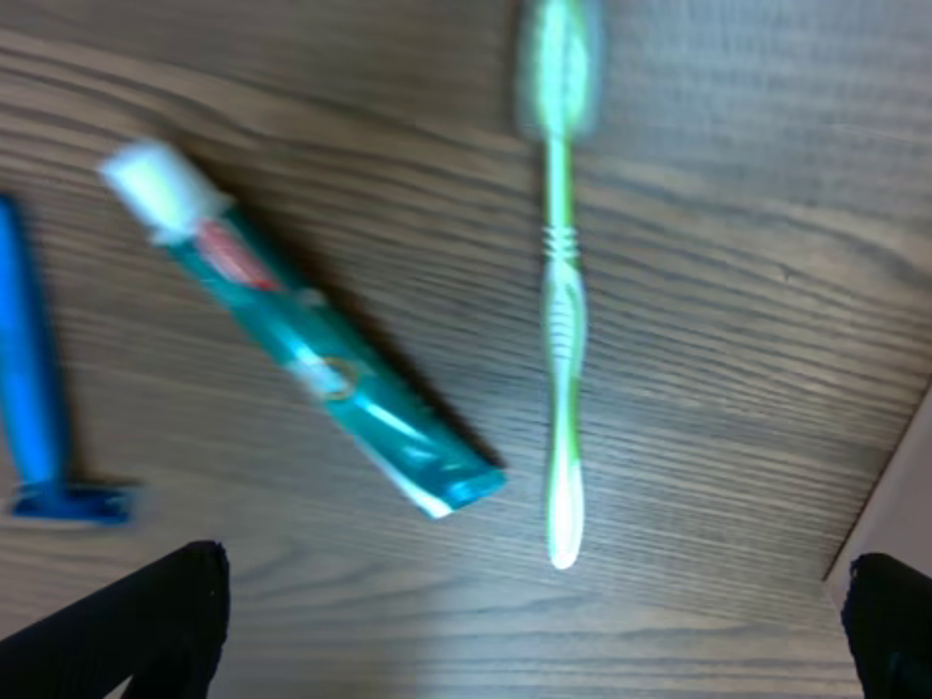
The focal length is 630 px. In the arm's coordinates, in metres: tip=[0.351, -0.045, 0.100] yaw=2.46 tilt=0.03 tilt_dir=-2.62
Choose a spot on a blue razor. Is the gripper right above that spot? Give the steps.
Blue razor: pixel (10, 313)
Spot straight below the gripper: (536, 316)
Error right in the picture ≈ -0.155 m
Error up in the picture ≈ 0.003 m
Picture right, in the arm's axes = (cos(yaw), sin(yaw)) = (cos(2.46), sin(2.46)) = (-0.777, 0.630)
Picture up, in the arm's axes = (-sin(yaw), cos(yaw)) = (-0.630, -0.777)
Move = error right · picture right + error up · picture up = -0.155 · (-0.777, 0.630) + 0.003 · (-0.630, -0.777) = (0.119, -0.100) m
Target = tip + move = (0.351, -0.045) + (0.119, -0.100) = (0.470, -0.145) m
Length of the move = √(0.119² + (-0.100)²) = 0.155 m
Lined up (within 0.02 m)? 0.155 ≥ 0.02, so no
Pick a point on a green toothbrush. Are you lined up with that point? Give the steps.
Green toothbrush: pixel (571, 30)
Spot straight below the gripper: (536, 316)
Error right in the picture ≈ 0.007 m
Error up in the picture ≈ 0.078 m
Picture right, in the arm's axes = (cos(yaw), sin(yaw)) = (cos(2.46), sin(2.46)) = (-0.777, 0.630)
Picture up, in the arm's axes = (-sin(yaw), cos(yaw)) = (-0.630, -0.777)
Move = error right · picture right + error up · picture up = 0.007 · (-0.777, 0.630) + 0.078 · (-0.630, -0.777) = (-0.055, -0.056) m
Target = tip + move = (0.351, -0.045) + (-0.055, -0.056) = (0.296, -0.101) m
Length of the move = √((-0.055)² + (-0.056)²) = 0.078 m
Lined up (within 0.02 m)? 0.078 ≥ 0.02, so no
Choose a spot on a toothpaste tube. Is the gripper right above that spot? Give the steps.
Toothpaste tube: pixel (443, 474)
Spot straight below the gripper: (536, 316)
Error right in the picture ≈ -0.031 m
Error up in the picture ≈ -0.056 m
Picture right, in the arm's axes = (cos(yaw), sin(yaw)) = (cos(2.46), sin(2.46)) = (-0.777, 0.630)
Picture up, in the arm's axes = (-sin(yaw), cos(yaw)) = (-0.630, -0.777)
Move = error right · picture right + error up · picture up = -0.031 · (-0.777, 0.630) + (-0.056) · (-0.630, -0.777) = (0.059, 0.024) m
Target = tip + move = (0.351, -0.045) + (0.059, 0.024) = (0.410, -0.021) m
Length of the move = √(0.059² + 0.024²) = 0.064 m
Lined up (within 0.02 m)? 0.064 ≥ 0.02, so no
